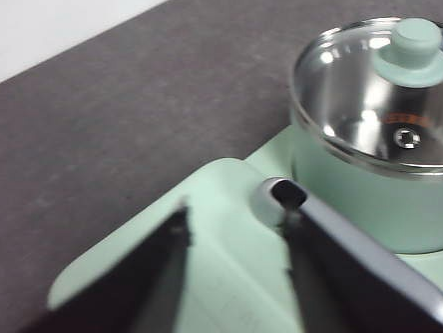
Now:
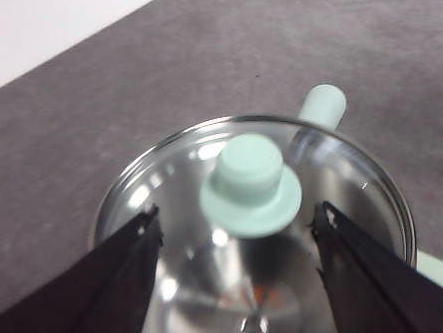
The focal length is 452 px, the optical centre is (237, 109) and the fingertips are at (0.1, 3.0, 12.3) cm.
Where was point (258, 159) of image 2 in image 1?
[425, 33]
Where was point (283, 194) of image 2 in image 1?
[436, 65]
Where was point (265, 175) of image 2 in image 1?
[429, 44]
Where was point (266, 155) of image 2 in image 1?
[431, 32]
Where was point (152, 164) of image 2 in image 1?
[335, 41]
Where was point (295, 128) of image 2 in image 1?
out of view
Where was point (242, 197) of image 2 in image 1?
[405, 61]
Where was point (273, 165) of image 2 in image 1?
[436, 39]
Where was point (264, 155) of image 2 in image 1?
[430, 31]
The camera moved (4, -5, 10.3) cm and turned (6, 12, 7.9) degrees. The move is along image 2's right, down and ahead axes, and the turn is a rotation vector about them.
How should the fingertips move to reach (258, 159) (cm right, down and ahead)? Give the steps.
In image 1: (425, 33)
Lens distortion: small
Without the rotation = (425, 33) rotated by (-6, -12, -7.9) degrees = (312, 67)
Disparity in y = 67 − 159 = -92 px
Pixels from centre = 67 − 109 = -42 px
Depth = (focal length × move down − pixels from centre × move ahead) / disparity = (452 × (-5) − (-42) × 10.3) / (-92) = (-2260 − (-432.6)) / (-92) = -1827.4 / (-92) = 19.9 cm
Right of the camera = (x − centre x) × depth / focal length = (258 − 237) × 19.9 / 452 = 0.9 cm
Down from the camera = (y − centre y) × depth / focal length = (159 − 109) × 19.9 / 452 = 2.2 cm
Offset = (right, down, depth) − fingertips = (0.9, 2.2, 19.9) − (0.1, 3.0, 12.3) = (0.8, -0.8, 7.6) cm
If I closed now, would that point be between the fingertips? no
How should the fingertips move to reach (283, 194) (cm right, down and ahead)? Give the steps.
In image 1: (436, 65)
Lens distortion: small
Without the rotation = (436, 65) rotated by (-6, -12, -7.9) degrees = (326, 95)
Disparity in y = 95 − 194 = -99 px
Pixels from centre = 95 − 109 = -14 px
Depth = (focal length × move down − pixels from centre × move ahead) / disparity = (452 × (-5) − (-14) × 10.3) / (-99) = (-2260 − (-144.2)) / (-99) = -2115.8 / (-99) = 21.4 cm
Right of the camera = (x − centre x) × depth / focal length = (283 − 237) × 21.4 / 452 = 2.2 cm
Down from the camera = (y − centre y) × depth / focal length = (194 − 109) × 21.4 / 452 = 4.0 cm
Offset = (right, down, depth) − fingertips = (2.2, 4.0, 21.4) − (0.1, 3.0, 12.3) = (2.1, 1.0, 9.1) cm
If I closed now, would that point be between the fingertips? no
